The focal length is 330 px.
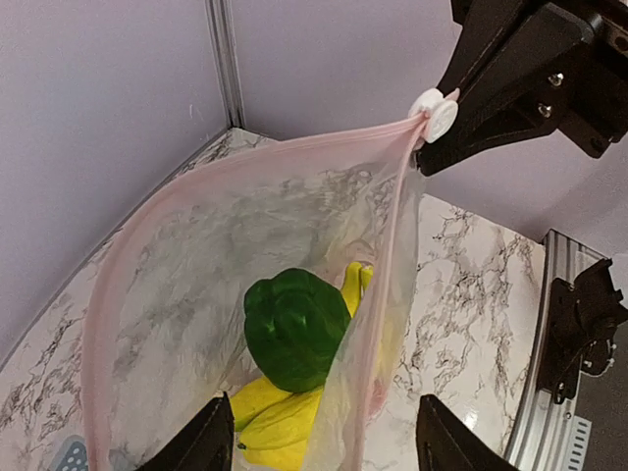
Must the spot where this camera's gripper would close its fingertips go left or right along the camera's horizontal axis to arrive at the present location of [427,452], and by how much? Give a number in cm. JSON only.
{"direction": "right", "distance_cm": 3.1}

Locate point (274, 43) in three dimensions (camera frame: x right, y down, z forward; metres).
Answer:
(-0.087, -0.377, 0.550)

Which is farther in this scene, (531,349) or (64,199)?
(64,199)

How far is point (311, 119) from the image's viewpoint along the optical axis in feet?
2.12

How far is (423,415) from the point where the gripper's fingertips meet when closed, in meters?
0.03

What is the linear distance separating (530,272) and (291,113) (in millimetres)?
552

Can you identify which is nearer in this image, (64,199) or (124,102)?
(64,199)

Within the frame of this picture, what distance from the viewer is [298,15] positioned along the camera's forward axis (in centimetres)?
48.5

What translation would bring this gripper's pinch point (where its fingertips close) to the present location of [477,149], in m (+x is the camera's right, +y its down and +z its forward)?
(0.063, -0.091, 0.028)

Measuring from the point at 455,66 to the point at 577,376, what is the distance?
490mm

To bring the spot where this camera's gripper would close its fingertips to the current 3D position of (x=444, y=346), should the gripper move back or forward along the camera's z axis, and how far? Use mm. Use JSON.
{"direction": "forward", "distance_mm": 315}

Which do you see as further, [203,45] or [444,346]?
[203,45]

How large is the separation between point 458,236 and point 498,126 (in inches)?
17.13

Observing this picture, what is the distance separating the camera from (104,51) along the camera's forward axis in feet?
1.27

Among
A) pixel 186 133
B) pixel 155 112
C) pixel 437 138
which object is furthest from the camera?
pixel 186 133

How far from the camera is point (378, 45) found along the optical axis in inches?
18.41

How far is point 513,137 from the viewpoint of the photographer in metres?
0.12

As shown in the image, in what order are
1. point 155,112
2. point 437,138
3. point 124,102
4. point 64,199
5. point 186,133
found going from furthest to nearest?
point 186,133
point 155,112
point 124,102
point 64,199
point 437,138

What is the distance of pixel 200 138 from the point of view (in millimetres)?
674

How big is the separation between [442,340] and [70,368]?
1.779 ft

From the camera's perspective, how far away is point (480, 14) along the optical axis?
89 mm

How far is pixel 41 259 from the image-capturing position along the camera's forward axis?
421 millimetres

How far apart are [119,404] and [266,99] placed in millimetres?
627

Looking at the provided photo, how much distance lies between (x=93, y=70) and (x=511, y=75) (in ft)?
1.82

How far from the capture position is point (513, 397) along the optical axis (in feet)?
1.17

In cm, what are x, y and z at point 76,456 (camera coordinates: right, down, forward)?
(-27.4, 24.1, 24.7)

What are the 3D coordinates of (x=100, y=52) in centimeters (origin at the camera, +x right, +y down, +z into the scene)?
(-34.3, -29.6, 38.1)
